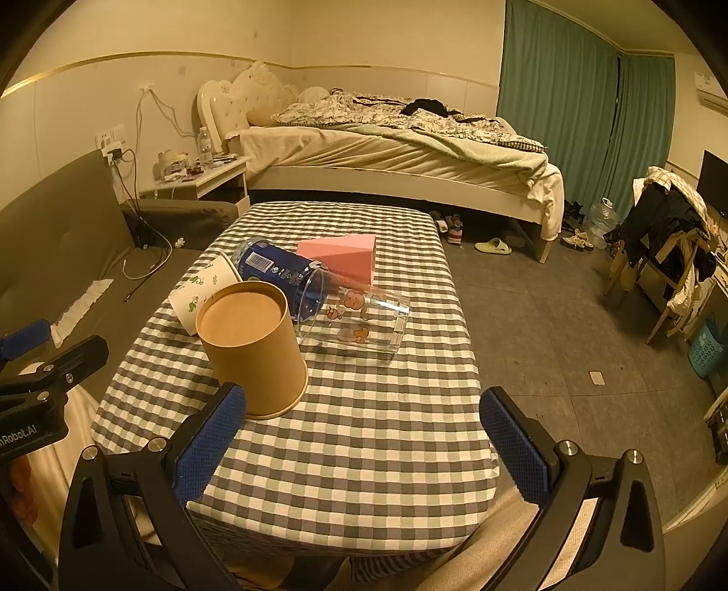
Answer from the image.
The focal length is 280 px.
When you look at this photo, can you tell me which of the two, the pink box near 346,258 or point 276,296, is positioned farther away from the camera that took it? the pink box near 346,258
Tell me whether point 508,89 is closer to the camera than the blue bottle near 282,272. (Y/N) N
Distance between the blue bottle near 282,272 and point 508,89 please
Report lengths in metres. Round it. ~3.12 metres
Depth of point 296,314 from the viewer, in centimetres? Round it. ~27 centimetres
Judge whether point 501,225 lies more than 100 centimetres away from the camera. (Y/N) Y
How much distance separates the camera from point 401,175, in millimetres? ~1310 millimetres
